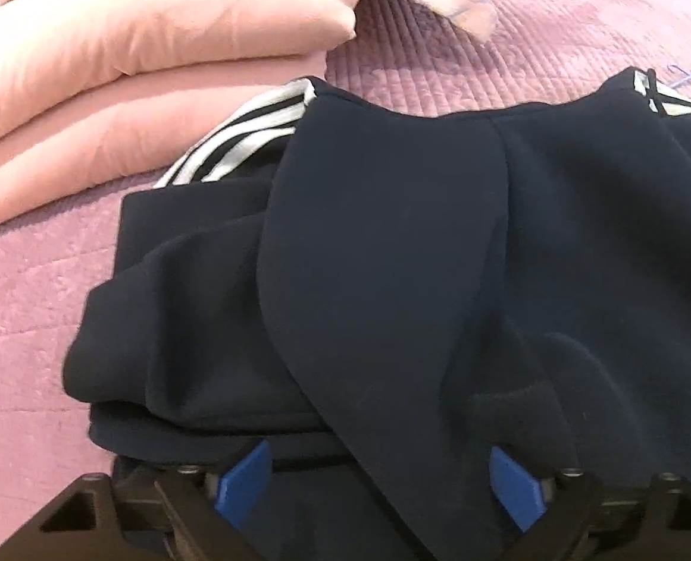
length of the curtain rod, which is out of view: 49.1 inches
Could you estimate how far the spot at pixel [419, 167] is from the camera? 24.2 cm
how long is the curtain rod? the curtain rod is 49.1 inches long.
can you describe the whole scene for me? a dark, rumpled piece of clothing with black and white striped trim is spread over a pink, textured cover. some soft peach-coloured fabric is stacked at the top left. two gripper fingers with blue tips reach in from the bottom of the view.
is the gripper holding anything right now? no, its blue-tipped jaws are open and nothing is clearly gripped between them.
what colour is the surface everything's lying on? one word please pink
